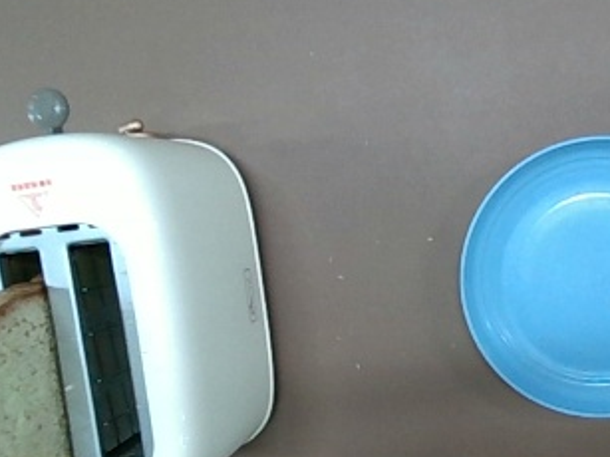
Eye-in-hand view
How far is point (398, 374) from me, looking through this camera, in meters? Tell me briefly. The estimated depth of point (398, 374) from the camera is 0.569 meters.
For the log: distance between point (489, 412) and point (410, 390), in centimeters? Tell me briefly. Measured in 3D, the distance from point (489, 412) to point (410, 390) is 6.1 centimeters.
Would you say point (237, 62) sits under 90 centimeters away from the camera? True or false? True
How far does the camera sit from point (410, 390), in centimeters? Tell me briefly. Measured from the camera, point (410, 390) is 56.7 centimeters away.
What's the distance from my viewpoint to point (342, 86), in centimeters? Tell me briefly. Point (342, 86) sits 56.8 centimeters from the camera.
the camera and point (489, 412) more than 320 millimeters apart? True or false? True
